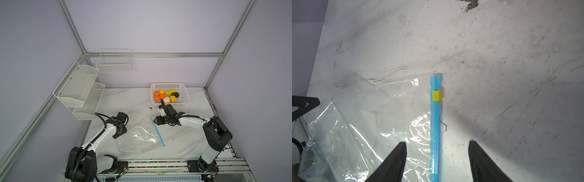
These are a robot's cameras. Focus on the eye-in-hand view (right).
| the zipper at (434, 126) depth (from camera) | 14 centimetres |
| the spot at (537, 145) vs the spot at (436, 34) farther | The spot at (436, 34) |
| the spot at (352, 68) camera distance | 26 centimetres |
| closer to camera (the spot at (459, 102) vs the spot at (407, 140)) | The spot at (459, 102) |
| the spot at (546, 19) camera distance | 10 centimetres |
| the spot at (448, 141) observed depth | 14 centimetres |
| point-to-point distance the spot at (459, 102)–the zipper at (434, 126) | 5 centimetres |
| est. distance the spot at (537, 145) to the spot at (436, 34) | 17 centimetres |
